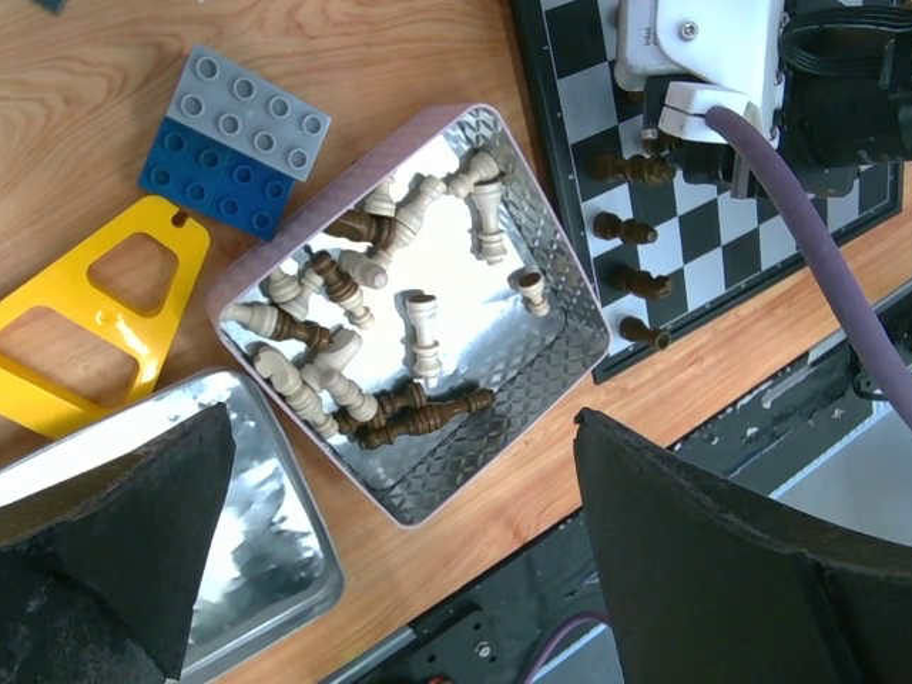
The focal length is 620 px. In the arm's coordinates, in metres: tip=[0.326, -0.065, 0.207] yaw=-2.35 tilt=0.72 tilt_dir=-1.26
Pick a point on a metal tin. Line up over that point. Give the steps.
Metal tin: pixel (592, 335)
Spot straight below the gripper: (266, 291)
Offset right in the picture: about 0.196 m
Offset up in the picture: about -0.035 m
Picture right, in the arm's axes = (cos(yaw), sin(yaw)) = (cos(-2.35), sin(-2.35)) = (-0.703, -0.711)
Picture up, in the arm's axes = (-sin(yaw), cos(yaw)) = (0.711, -0.703)
Move = offset right * picture right + offset up * picture up = 0.196 * (-0.703, -0.711) + (-0.035) * (0.711, -0.703) = (-0.163, -0.115) m
Target = tip + move = (0.326, -0.065) + (-0.163, -0.115) = (0.163, -0.180) m
Length of the move = sqrt((-0.163)^2 + (-0.115)^2) = 0.199 m
Lined up already (within 0.02 m)? 0.199 >= 0.02, so no
